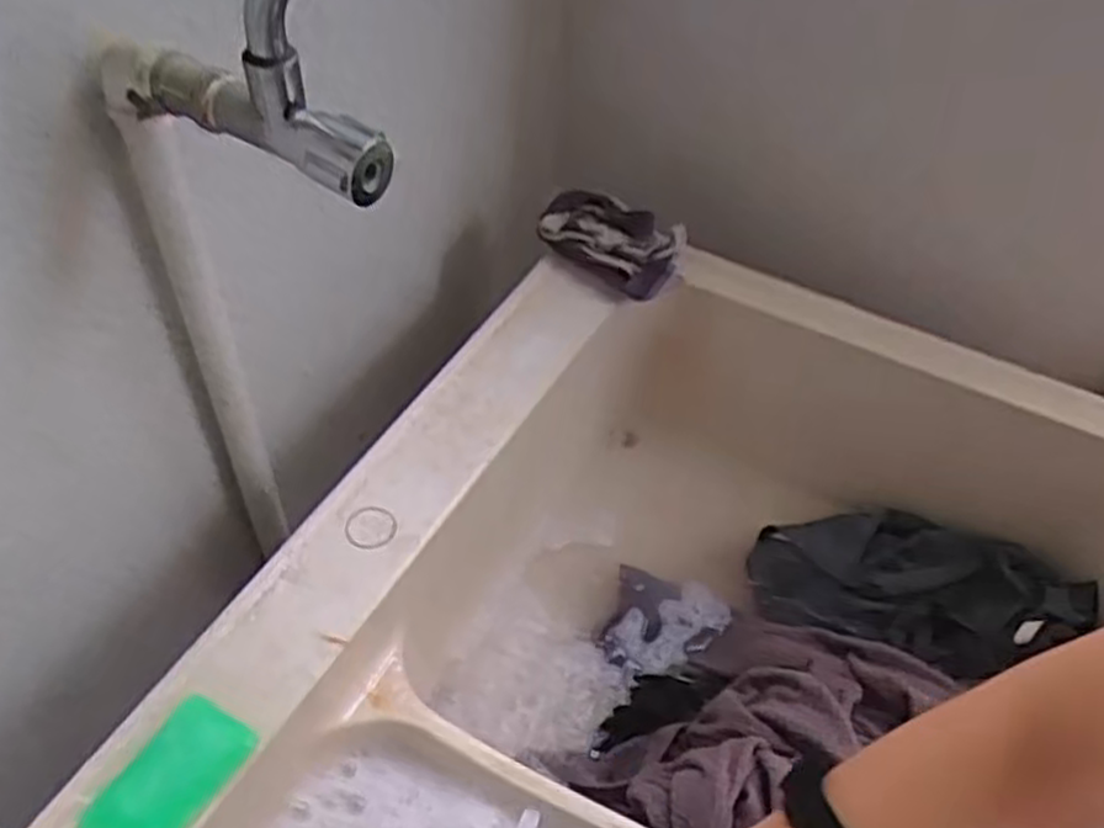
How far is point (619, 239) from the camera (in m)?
0.764
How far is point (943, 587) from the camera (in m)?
0.782
